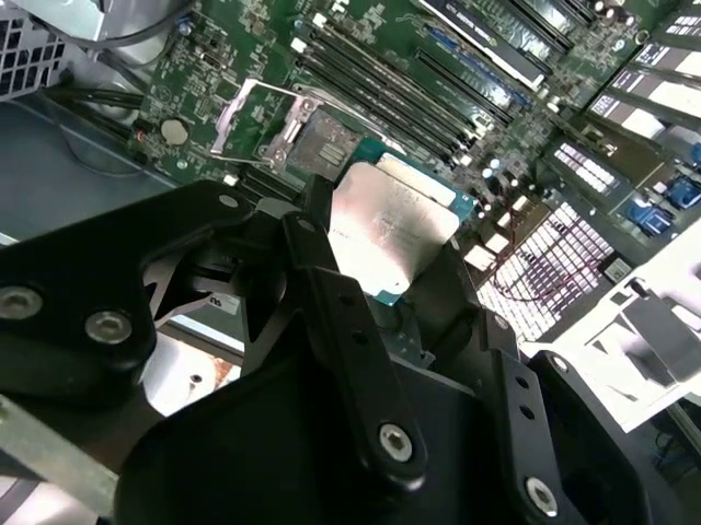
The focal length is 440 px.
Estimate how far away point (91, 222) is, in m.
0.079
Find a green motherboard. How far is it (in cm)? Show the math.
Pixel: (280, 73)
Opposite edges: (146, 98), (590, 98)
Size in pixels = 590 - 146 = 444 px
Actual size ~ 33.9 cm
Depth = focal length * actual size / size in pixels = 440 * 33.9 / 444 = 33.6 cm
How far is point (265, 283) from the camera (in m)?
0.109
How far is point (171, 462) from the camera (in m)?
0.053
